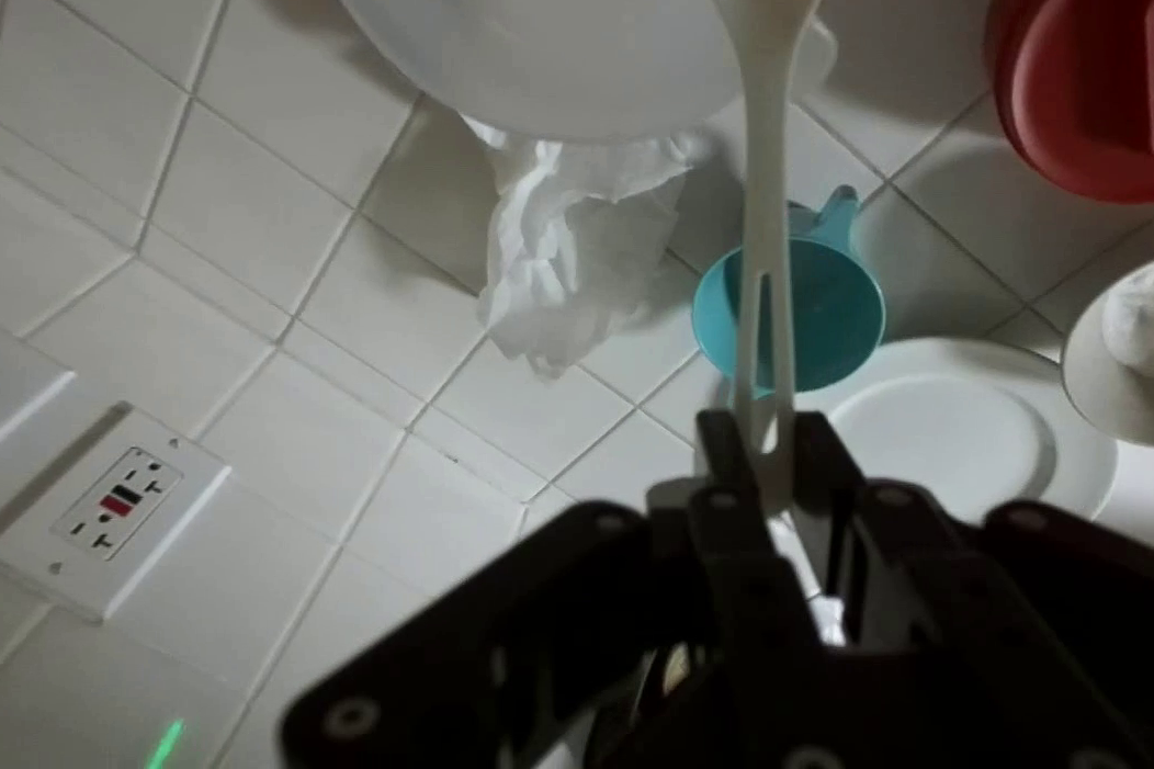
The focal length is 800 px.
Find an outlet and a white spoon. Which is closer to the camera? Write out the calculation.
Outlet: pixel (93, 534), depth ≈ 44.3 cm
White spoon: pixel (761, 19), depth ≈ 16.4 cm
Depths: 16.4 < 44.3
Closer: white spoon
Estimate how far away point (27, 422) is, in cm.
46.1
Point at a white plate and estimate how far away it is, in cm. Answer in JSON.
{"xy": [955, 421], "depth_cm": 50.0}
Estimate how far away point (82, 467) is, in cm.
46.1
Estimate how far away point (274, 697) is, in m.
0.454
